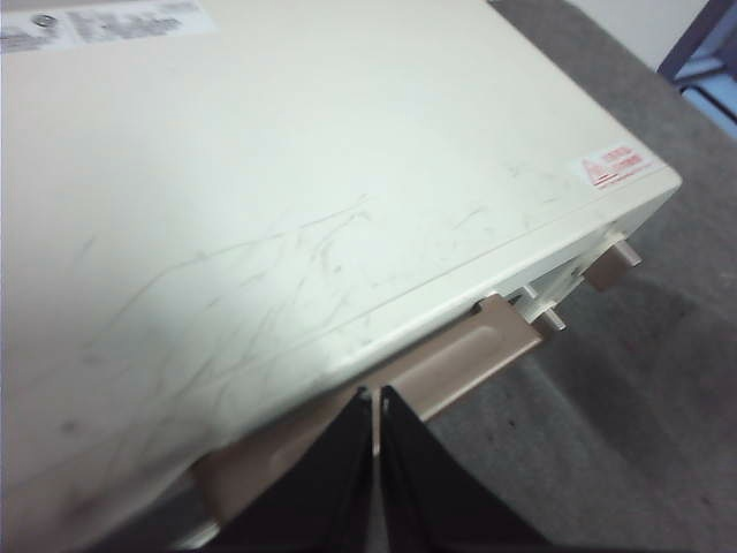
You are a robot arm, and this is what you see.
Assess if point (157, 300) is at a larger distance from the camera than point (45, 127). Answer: No.
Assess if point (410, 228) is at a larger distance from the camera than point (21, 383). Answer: Yes.
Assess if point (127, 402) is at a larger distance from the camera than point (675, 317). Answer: No.
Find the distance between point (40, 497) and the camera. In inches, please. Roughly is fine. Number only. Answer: 5
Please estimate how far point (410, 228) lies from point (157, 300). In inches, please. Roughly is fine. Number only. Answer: 4
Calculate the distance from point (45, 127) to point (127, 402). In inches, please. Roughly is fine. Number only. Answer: 4
